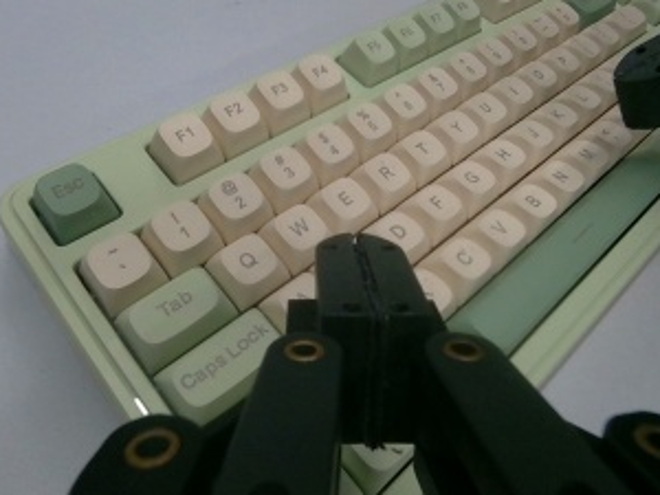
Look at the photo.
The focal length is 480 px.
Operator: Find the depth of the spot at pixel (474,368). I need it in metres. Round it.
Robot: 0.07 metres
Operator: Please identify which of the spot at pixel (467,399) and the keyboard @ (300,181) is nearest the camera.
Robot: the spot at pixel (467,399)
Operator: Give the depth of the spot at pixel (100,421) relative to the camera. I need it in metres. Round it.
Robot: 0.13 metres
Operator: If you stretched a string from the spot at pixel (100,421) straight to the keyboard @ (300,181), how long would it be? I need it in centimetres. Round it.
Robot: 9 centimetres
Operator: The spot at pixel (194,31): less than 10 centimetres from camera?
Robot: no
